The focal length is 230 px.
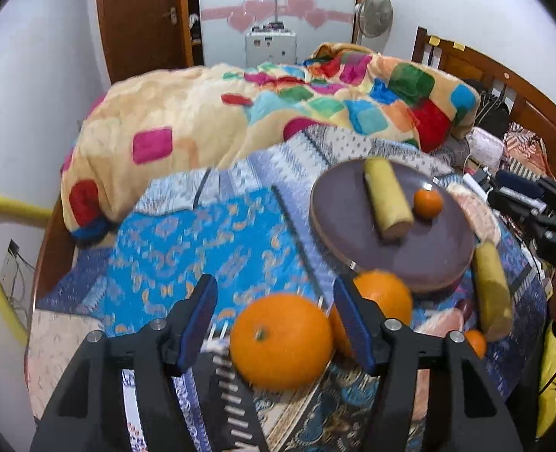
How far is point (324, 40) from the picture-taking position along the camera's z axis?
1.542 m

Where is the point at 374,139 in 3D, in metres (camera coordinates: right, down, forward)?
(0.178, -0.157, 0.381)

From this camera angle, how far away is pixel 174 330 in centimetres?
7.2

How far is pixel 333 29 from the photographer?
146.8 cm

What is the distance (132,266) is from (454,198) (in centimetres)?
38.5

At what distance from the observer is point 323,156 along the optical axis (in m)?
0.368

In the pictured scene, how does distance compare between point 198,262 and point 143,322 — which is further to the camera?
point 198,262

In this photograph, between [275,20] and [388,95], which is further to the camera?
[275,20]

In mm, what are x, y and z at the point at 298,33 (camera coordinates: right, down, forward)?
(177, -1614, 1457)

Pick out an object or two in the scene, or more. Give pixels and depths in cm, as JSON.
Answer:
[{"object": "large orange", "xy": [281, 341], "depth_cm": 11.6}, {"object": "plate", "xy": [344, 217], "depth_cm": 23.3}]

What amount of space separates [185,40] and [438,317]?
79.97 inches

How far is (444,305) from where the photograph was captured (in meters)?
0.170

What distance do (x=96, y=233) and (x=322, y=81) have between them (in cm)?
96.0

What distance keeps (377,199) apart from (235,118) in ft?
1.181

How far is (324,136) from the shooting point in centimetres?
39.0

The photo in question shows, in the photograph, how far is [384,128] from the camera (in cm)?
50.3

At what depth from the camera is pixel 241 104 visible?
49.4 centimetres

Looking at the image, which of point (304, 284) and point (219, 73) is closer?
point (304, 284)
